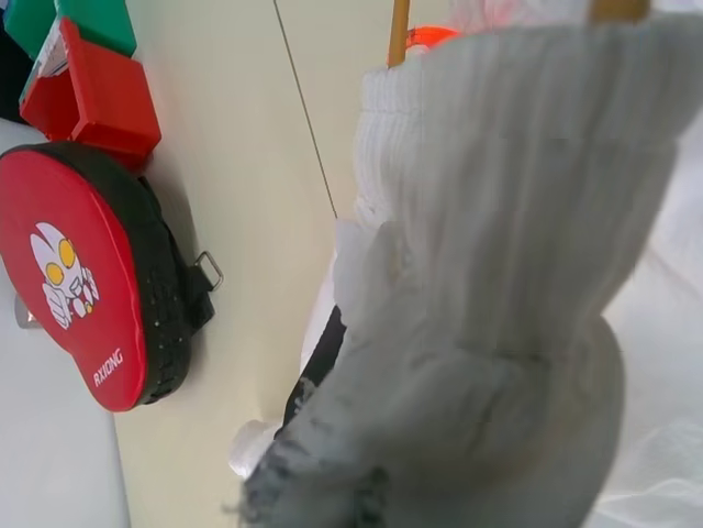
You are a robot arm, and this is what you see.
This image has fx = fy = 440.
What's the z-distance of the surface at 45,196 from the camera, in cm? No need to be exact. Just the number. 35
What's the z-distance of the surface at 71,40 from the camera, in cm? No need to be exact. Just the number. 41
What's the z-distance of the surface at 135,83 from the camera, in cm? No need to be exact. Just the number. 45
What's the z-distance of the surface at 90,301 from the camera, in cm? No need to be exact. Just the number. 37
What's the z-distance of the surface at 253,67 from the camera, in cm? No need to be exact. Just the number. 36
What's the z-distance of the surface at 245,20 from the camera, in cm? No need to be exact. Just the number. 36
